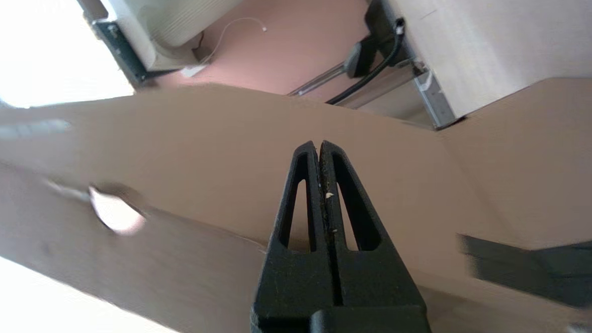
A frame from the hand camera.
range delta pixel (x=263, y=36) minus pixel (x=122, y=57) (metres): 0.33
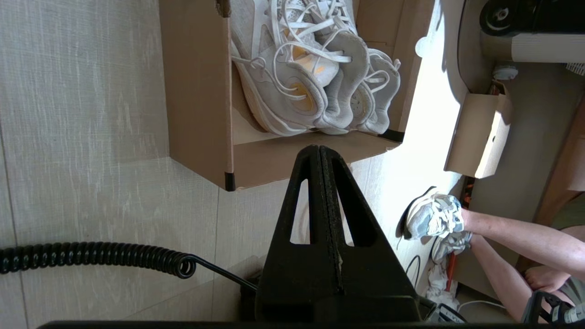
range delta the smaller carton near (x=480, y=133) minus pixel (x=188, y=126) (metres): 0.68
